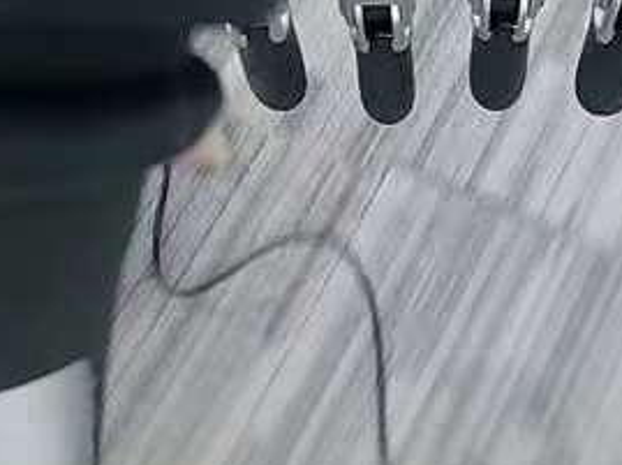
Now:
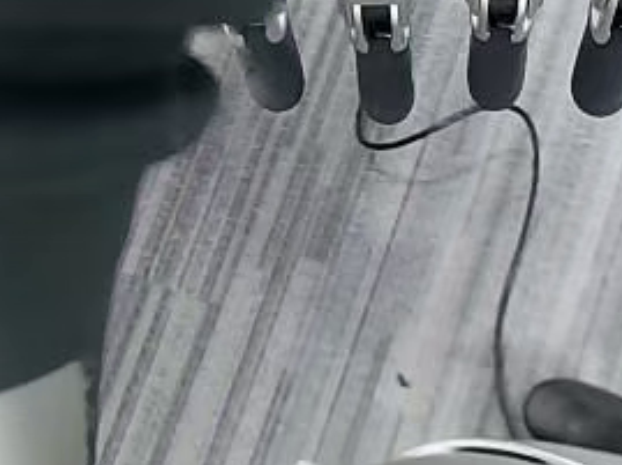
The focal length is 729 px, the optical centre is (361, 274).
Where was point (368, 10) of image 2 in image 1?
on the gripper
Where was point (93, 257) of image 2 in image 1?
on the gripper
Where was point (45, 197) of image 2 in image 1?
on the gripper
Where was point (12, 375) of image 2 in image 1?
on the gripper
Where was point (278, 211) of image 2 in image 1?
out of view
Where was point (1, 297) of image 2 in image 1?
on the gripper
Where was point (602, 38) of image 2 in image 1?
on the gripper
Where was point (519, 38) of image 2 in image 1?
on the gripper
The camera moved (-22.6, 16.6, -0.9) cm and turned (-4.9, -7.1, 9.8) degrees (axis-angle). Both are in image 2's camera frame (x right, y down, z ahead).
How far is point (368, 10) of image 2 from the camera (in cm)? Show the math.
In image 1: it moves with the camera, so can't triangulate
Depth ≈ 15.3 cm
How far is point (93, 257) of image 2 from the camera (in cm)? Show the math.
In image 1: it moves with the camera, so can't triangulate
Depth ≈ 6.9 cm
